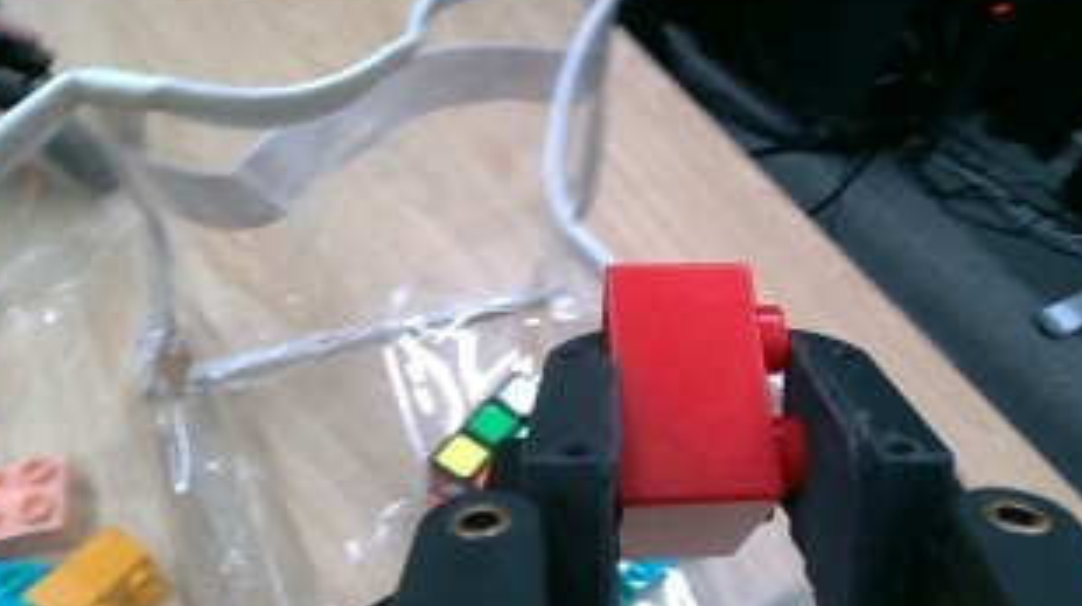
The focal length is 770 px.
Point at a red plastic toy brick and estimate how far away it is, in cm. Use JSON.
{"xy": [12, 523], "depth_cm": 27.2}
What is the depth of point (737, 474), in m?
0.089
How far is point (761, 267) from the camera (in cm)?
49.7
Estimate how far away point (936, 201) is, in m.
1.884
